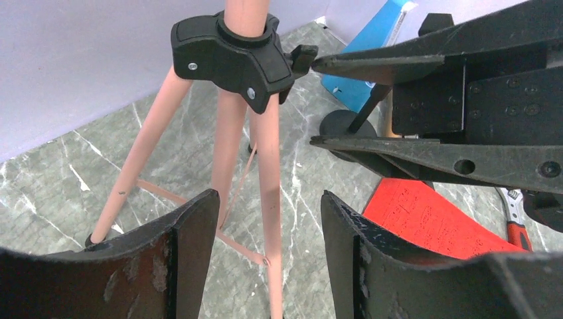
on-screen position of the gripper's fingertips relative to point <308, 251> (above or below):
Above.
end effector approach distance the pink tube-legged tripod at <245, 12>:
46 millimetres.
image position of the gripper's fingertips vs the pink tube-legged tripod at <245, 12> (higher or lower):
Lower.
